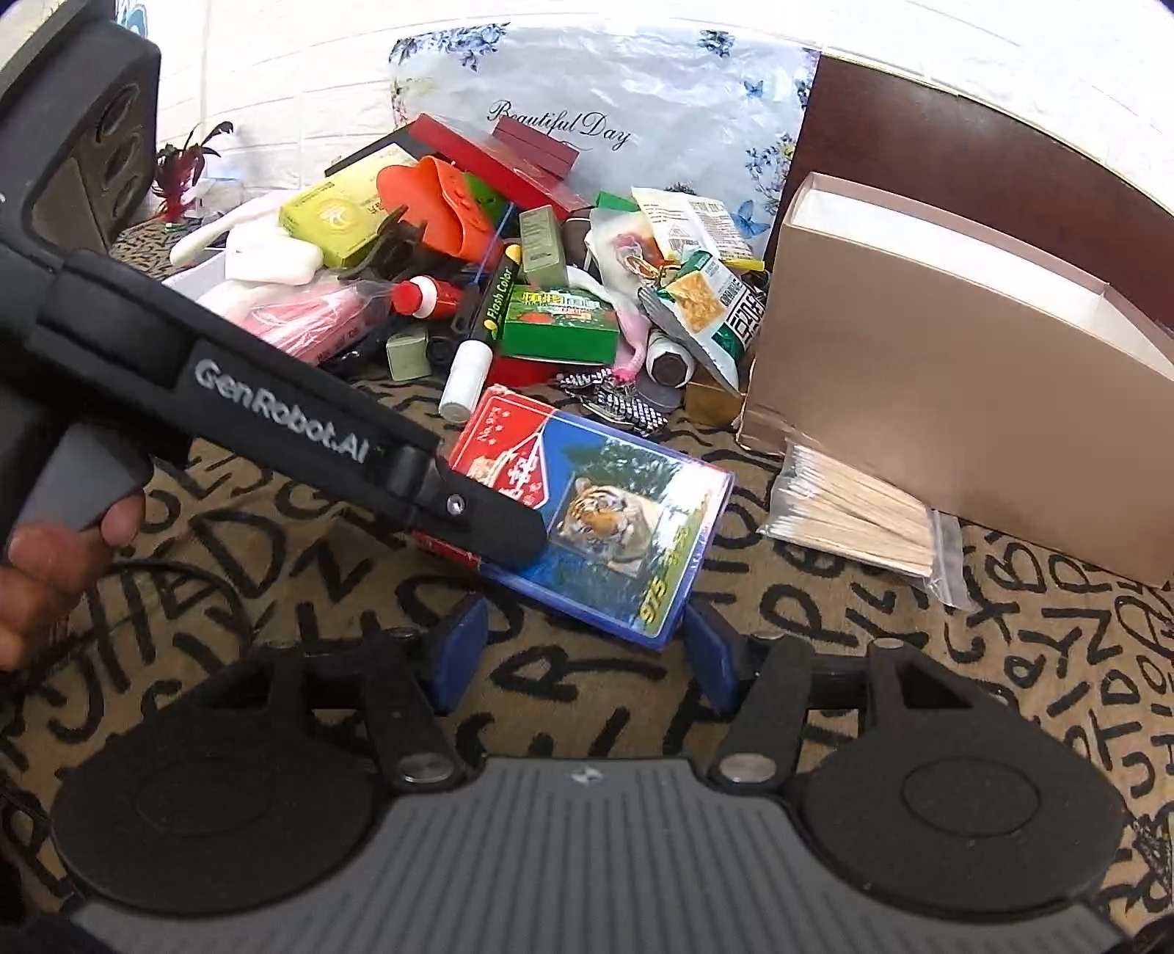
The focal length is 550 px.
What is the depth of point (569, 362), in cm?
27.9
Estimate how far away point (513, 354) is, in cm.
27.3
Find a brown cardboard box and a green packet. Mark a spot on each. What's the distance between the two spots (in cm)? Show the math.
Brown cardboard box: at (1025, 419), depth ≈ 18.7 cm
Green packet: at (552, 326), depth ≈ 26.6 cm
Offset in the image plane ≈ 22.0 cm
Depth offset = 26.6 - 18.7 = 7.9 cm
Straight-line distance = √(offset in the image plane² + depth offset²) = √(22.0² + 7.9²) = 23.4 cm
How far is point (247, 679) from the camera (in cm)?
7.3
